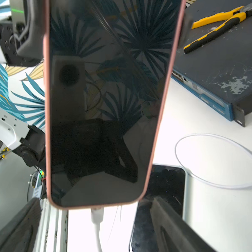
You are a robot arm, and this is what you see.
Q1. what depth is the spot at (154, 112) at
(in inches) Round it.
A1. 4

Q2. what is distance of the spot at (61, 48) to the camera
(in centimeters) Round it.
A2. 6

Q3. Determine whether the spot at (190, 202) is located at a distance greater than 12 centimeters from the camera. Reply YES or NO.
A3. YES.

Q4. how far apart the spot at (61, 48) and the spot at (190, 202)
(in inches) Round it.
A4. 11

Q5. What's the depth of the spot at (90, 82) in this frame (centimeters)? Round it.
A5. 7

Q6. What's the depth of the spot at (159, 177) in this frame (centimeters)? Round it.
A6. 28

